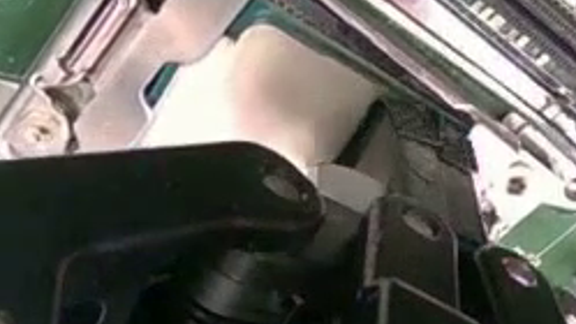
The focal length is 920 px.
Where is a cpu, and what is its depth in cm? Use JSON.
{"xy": [281, 89], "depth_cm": 15.2}
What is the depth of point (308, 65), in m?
0.149
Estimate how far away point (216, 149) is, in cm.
11.4
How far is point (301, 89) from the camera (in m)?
0.152
